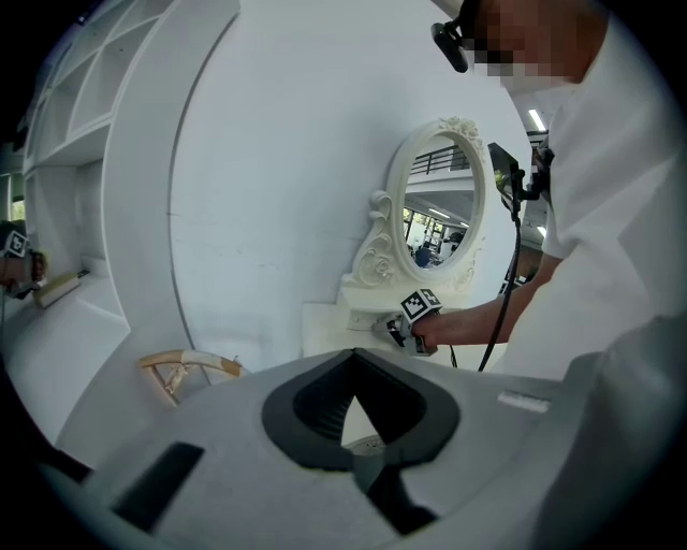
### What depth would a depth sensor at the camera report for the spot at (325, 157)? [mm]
450 mm

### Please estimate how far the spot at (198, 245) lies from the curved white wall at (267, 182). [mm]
338 mm

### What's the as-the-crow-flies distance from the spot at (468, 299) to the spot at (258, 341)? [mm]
1149 mm

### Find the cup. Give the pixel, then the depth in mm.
Cup not found

